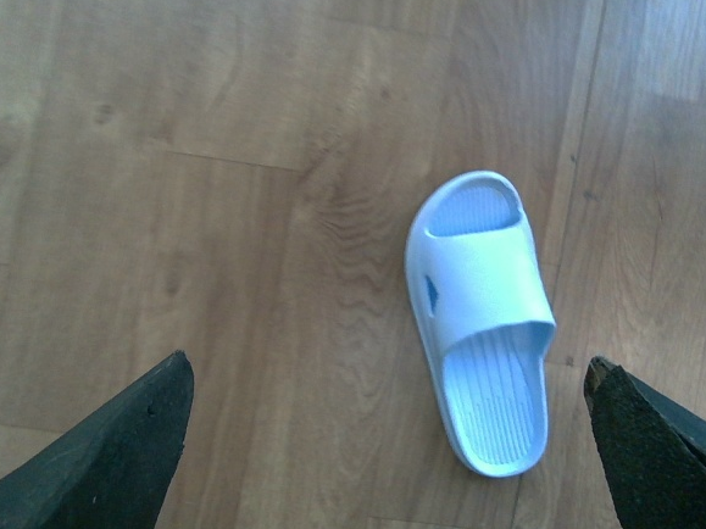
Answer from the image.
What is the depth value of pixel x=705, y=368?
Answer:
42.5 cm.
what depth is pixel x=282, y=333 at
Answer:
39.6 cm.
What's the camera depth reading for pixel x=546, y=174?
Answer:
41.5 cm.
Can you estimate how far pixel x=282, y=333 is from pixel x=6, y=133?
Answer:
27.3 cm.
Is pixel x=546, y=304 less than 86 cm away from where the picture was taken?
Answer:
Yes.
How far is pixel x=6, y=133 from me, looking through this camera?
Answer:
37.9 cm.
